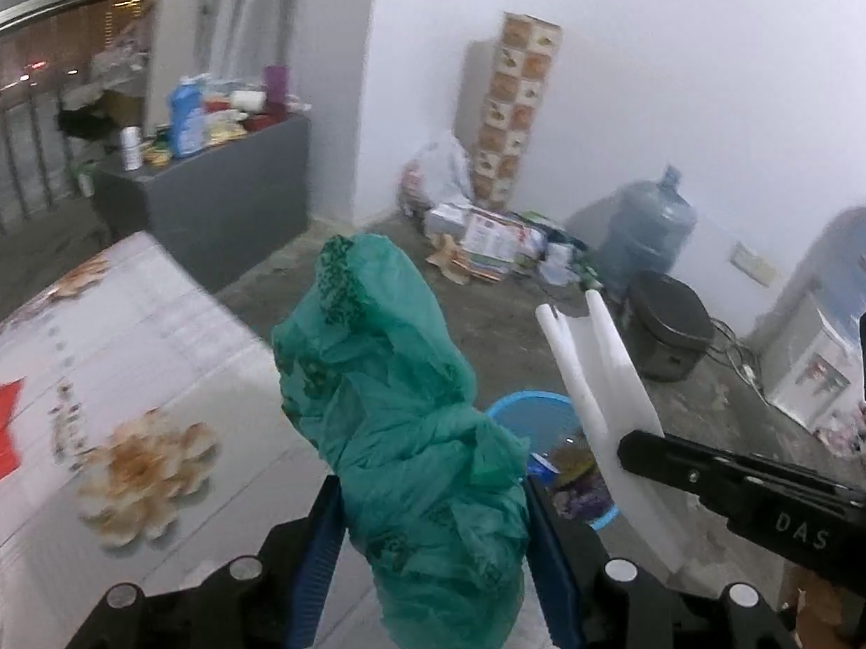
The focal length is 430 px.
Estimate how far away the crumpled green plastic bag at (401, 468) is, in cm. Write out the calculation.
Actual size ≈ 4.2 cm
Edge pixels: (342, 496), (497, 423)
Apparent size = √((497 − 342)² + (496 − 423)²) = 171 px
Distance = focal length × actual size ÷ apparent size = 430 × 4.2 ÷ 171 = 10.6 cm
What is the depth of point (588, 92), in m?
1.09
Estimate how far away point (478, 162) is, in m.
1.37
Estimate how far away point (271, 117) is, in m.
0.93
